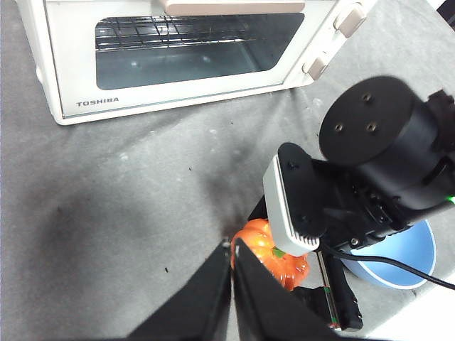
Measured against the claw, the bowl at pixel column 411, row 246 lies right.
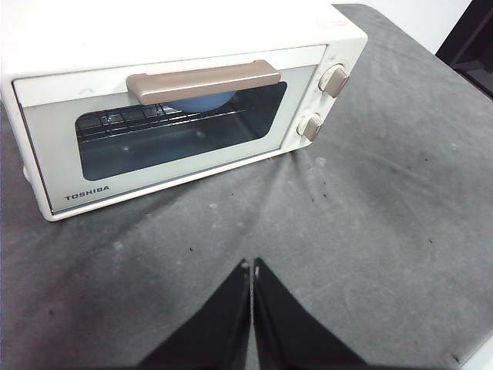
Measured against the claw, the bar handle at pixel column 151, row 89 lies left.
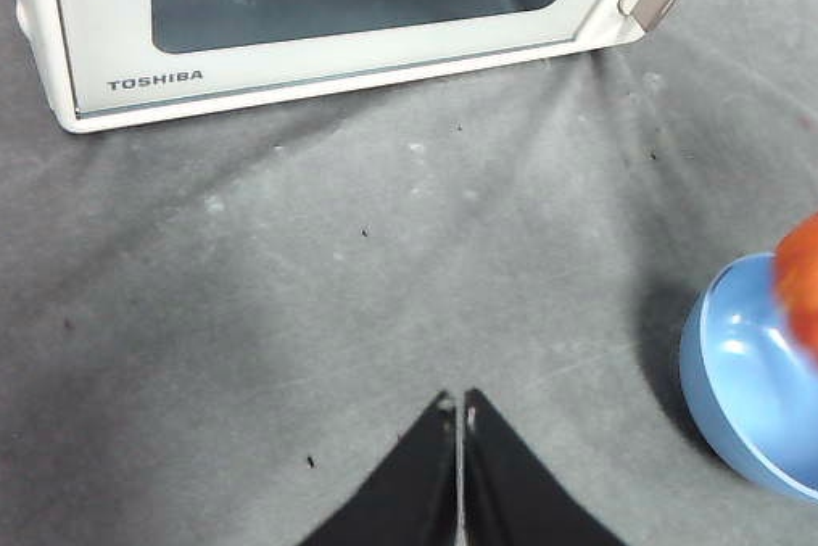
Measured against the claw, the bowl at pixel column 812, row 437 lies right.
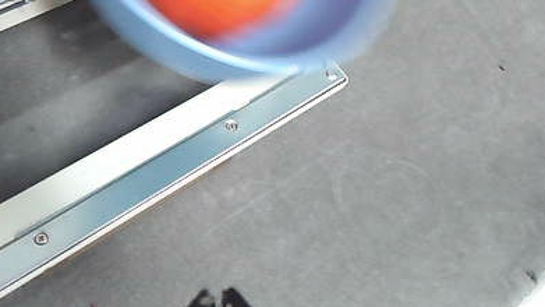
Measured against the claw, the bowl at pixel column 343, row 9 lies right.
